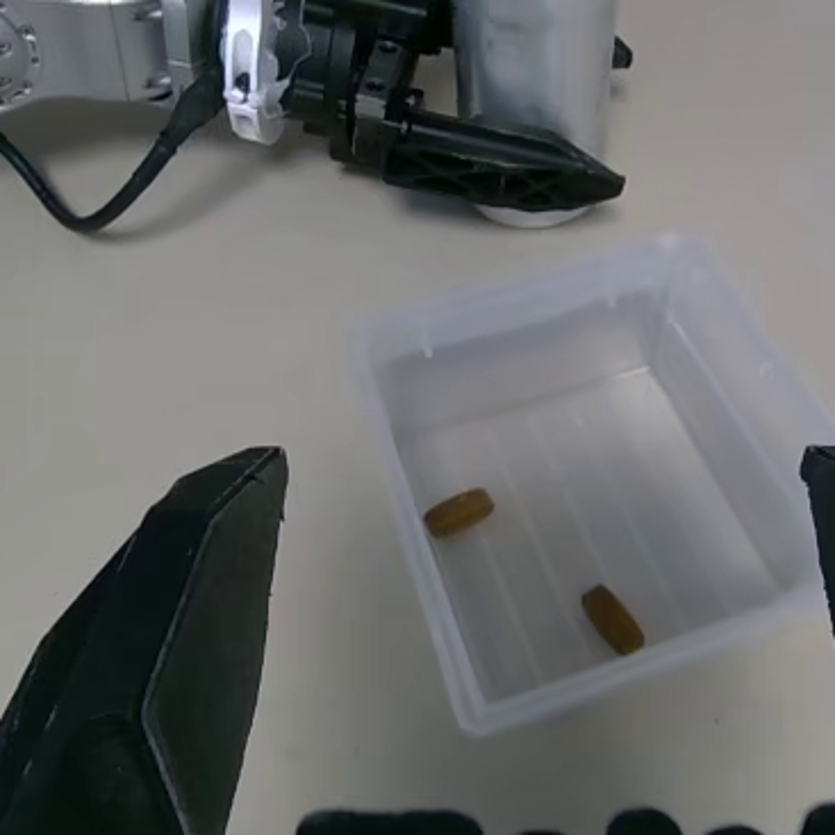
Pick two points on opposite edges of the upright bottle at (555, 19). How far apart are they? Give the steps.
Actual size ≈ 4.9 cm
Edges: (456, 19), (615, 19)
Size in the image = 615 − 456 = 159 px
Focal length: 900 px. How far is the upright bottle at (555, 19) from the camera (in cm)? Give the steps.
Distance = focal length × actual size ÷ size in the image = 900 × 4.9 ÷ 159 = 27.7 cm
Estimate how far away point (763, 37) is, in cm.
38.6
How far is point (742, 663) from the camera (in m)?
0.21
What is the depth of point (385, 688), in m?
0.21
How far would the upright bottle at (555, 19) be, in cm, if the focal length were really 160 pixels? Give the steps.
Distance = focal length × actual size ÷ size in the image = 160 × 4.9 ÷ 159 = 4.9 cm
